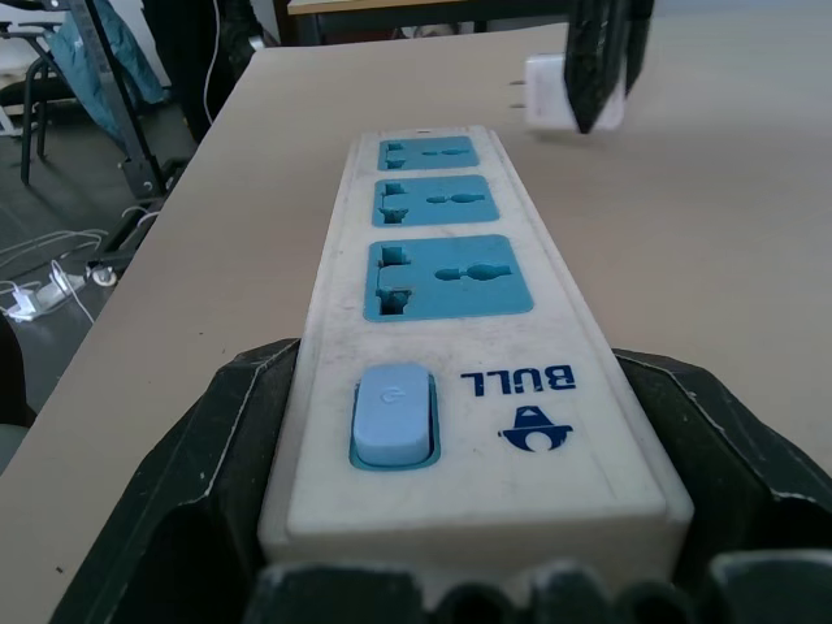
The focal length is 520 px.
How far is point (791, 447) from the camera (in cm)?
6.0
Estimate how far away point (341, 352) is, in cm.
9.0
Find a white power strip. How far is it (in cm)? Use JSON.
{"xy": [541, 467], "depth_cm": 6.8}
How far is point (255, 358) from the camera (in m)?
0.084
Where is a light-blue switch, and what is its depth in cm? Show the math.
Pixel: (391, 423)
Opposite edges: (355, 415), (429, 415)
Span in the image = 429 - 355 = 74 px
True span ~ 1.0 cm
Distance = focal length * true span / span in the image = 520 * 1.0 / 74 = 7.0 cm
